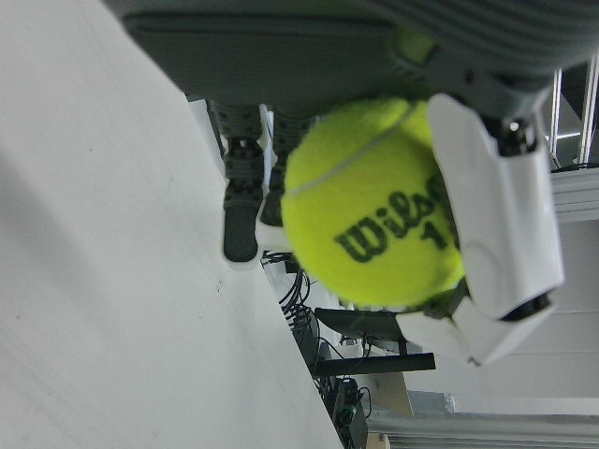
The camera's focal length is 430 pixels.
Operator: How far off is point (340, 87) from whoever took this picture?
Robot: About 9.0 centimeters.
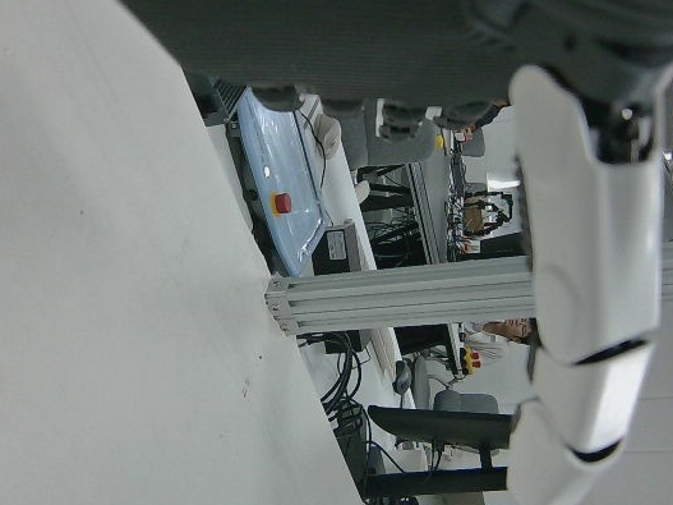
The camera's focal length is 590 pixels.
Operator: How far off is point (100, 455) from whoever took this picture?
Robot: About 38.9 centimeters.
